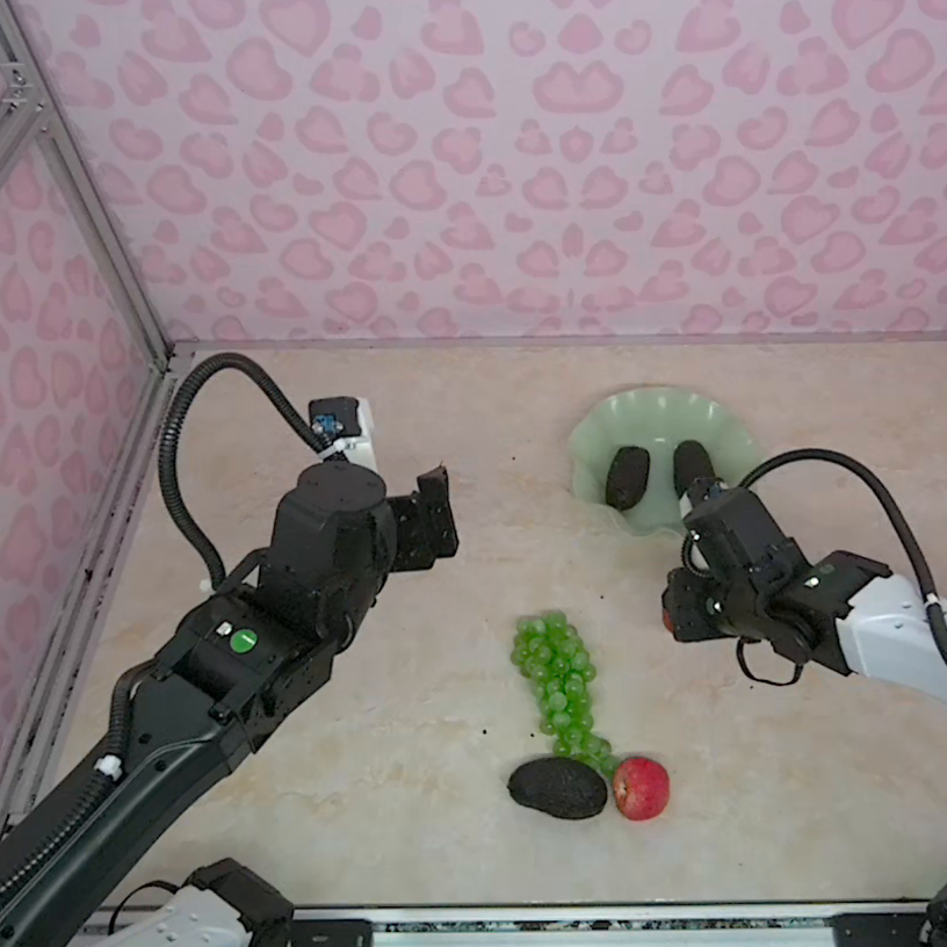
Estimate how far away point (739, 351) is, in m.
1.232
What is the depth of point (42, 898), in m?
0.421
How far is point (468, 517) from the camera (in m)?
1.050
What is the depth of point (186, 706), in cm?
49.0
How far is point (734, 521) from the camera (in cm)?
68.0
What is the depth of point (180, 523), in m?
0.525
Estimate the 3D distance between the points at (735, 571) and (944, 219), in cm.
67.2
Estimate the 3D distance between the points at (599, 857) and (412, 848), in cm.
17.5
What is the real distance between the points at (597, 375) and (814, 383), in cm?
29.9
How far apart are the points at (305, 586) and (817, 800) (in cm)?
58.1
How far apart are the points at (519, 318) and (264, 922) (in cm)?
81.2
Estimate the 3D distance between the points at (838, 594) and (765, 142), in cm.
61.8
